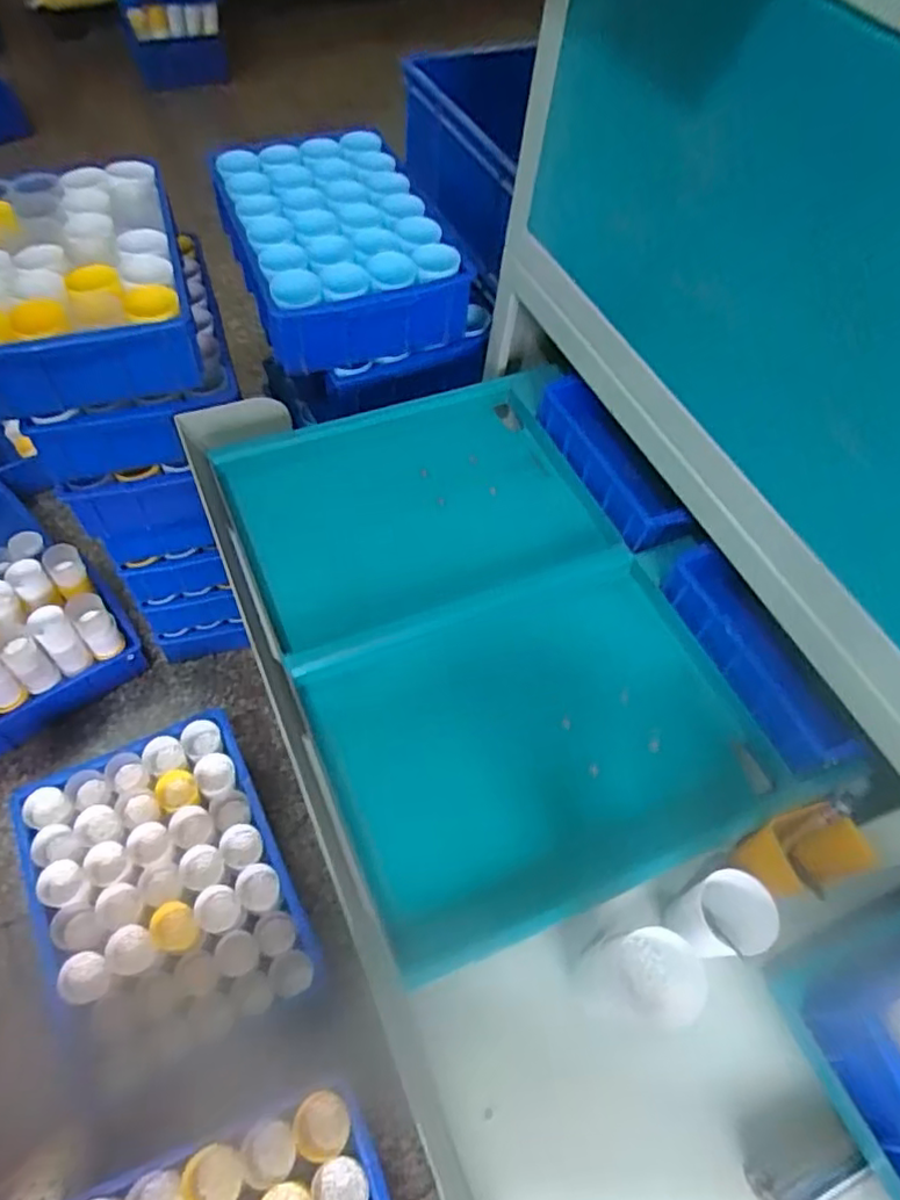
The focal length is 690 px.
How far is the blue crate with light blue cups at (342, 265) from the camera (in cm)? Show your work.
Endpoints: (319, 135), (374, 363)
Physical size ~ 33.7 cm
Size in pixels = sqrt((374 - 319)**2 + (363 - 135)**2) = 235 px
Distance = focal length * physical size / size in pixels = 690 * 33.7 / 235 = 98.9 cm
